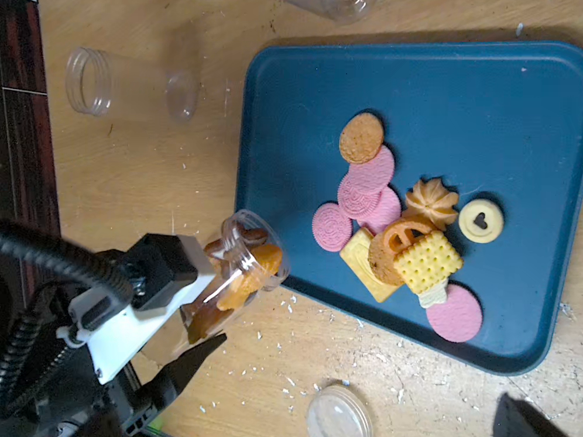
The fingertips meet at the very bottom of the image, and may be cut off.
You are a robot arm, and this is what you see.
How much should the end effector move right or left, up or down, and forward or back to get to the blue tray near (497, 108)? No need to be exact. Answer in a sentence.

Head 14 centimeters right, 2 centimeters up and 22 centimeters forward.

